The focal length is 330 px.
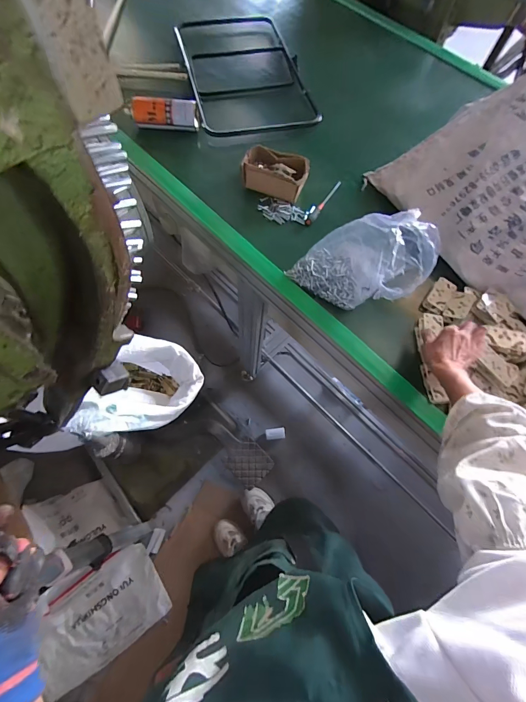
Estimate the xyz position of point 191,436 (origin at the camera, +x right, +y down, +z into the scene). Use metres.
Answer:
(-0.271, 0.323, 1.248)

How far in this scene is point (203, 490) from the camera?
130.8 centimetres

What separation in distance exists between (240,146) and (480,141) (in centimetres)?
57.2

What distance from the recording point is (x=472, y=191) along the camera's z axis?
702 millimetres

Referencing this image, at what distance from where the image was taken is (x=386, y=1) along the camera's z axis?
160.3 centimetres

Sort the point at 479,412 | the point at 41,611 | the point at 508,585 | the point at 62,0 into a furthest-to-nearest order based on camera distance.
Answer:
1. the point at 41,611
2. the point at 479,412
3. the point at 508,585
4. the point at 62,0

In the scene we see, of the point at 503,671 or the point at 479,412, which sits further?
the point at 479,412

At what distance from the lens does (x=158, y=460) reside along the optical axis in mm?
1192

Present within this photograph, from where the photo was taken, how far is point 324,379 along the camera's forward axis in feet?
4.60

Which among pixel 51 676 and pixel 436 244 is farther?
pixel 51 676

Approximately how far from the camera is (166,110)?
2.761 feet

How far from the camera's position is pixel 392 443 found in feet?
4.14

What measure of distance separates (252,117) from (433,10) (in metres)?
1.04

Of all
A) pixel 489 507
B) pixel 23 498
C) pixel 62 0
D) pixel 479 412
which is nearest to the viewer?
pixel 62 0

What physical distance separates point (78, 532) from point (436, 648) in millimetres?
1407

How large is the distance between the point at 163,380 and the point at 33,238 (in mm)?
485

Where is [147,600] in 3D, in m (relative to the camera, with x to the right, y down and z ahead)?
(-0.407, 0.881, 1.166)

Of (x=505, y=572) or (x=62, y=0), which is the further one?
(x=505, y=572)

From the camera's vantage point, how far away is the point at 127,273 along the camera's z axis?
0.731 feet

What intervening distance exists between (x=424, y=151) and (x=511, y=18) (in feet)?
3.29

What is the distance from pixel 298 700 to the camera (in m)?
0.19

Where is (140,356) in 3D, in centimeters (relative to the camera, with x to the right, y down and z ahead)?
(-20.4, 0.9, 54.9)

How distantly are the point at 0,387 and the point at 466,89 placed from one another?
5.638 ft
